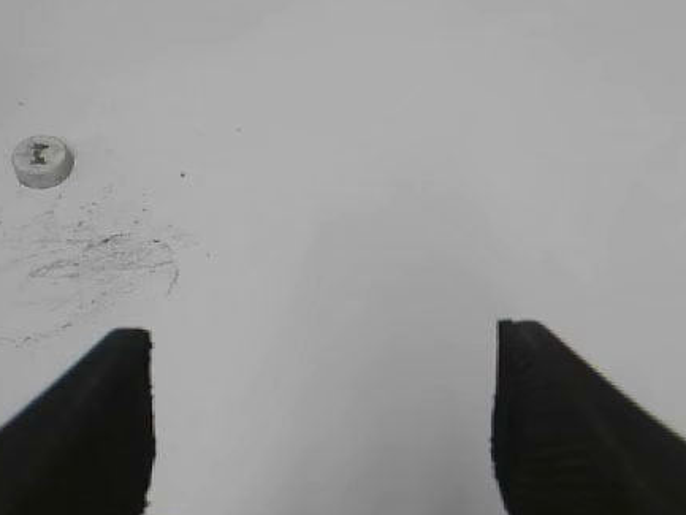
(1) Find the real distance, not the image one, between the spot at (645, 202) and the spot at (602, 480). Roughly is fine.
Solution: About 39 centimeters.
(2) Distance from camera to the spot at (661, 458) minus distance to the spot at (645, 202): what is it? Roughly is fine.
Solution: About -36 centimeters.
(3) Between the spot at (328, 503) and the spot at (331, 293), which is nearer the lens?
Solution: The spot at (328, 503).
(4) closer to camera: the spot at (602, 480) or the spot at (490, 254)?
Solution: The spot at (602, 480).
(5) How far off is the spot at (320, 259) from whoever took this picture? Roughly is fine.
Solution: About 41 centimeters.
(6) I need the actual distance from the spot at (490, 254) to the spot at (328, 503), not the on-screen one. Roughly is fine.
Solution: About 16 centimeters.
